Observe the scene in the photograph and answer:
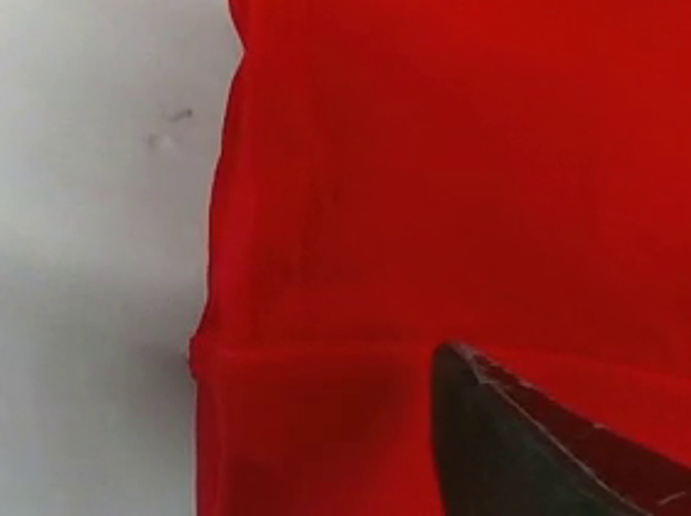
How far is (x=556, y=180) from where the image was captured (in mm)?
178

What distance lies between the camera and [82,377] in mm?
176

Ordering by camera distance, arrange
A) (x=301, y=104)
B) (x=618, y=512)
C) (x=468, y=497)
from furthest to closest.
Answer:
(x=301, y=104), (x=468, y=497), (x=618, y=512)

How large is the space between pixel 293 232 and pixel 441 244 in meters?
0.027

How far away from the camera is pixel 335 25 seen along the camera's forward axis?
6.46 inches

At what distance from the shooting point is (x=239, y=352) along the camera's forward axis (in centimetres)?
16.8

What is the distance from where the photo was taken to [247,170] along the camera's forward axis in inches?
6.56

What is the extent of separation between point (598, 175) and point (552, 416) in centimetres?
7.7

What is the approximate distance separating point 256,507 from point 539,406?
6.9 cm

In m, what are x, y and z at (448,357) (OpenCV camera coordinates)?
(0.015, 0.014, 0.143)

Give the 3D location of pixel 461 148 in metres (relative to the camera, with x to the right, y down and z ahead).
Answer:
(0.020, -0.019, 0.174)

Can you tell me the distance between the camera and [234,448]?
0.542ft

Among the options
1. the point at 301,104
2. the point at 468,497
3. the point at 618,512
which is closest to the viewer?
the point at 618,512

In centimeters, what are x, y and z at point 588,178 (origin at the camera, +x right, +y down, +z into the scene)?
(4.3, -1.4, 17.9)

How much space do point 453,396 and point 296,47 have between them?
65 mm

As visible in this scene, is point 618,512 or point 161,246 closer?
point 618,512

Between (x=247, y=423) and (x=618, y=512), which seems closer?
(x=618, y=512)

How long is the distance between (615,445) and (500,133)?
0.081m

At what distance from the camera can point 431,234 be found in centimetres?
17.6

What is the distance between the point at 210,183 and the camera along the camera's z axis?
17.3 cm

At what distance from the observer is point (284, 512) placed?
17.0 cm
